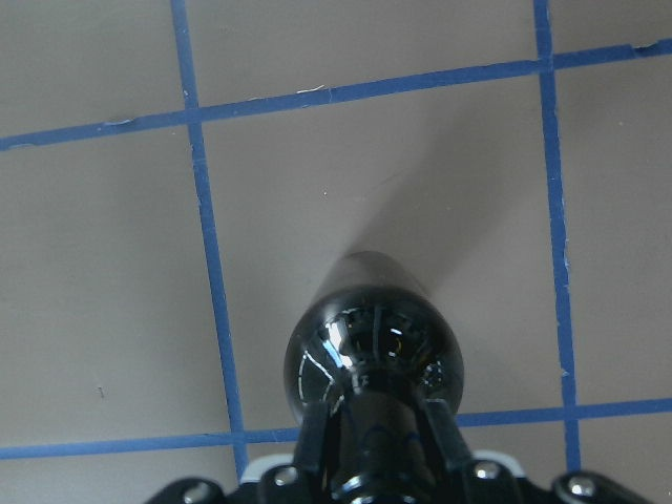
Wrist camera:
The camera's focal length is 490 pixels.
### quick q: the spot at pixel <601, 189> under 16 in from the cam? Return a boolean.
True

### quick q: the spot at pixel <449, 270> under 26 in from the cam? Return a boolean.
True

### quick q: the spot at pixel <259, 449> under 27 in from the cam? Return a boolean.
True

